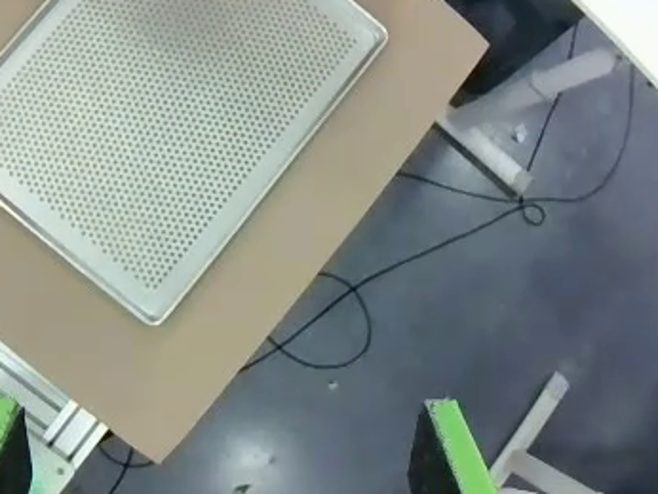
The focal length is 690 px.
- Let me know the depth of the spot at (x=328, y=130).
- 0.72 m
- How far does the floor located at (x=375, y=259) sit from the perforated metal tray located at (x=166, y=88)?
- 1.06 m
- Pick the farther one: the floor located at (x=375, y=259) or the spot at (x=202, y=179).
- the floor located at (x=375, y=259)
- Which lies at the greater depth: the perforated metal tray located at (x=166, y=88) or the spot at (x=118, y=470)?
- the spot at (x=118, y=470)
- Tell me the distance from the viewpoint to the spot at (x=506, y=12).
- 1.41 m
- Quick one: depth of the spot at (x=571, y=272)?
- 1.81 m
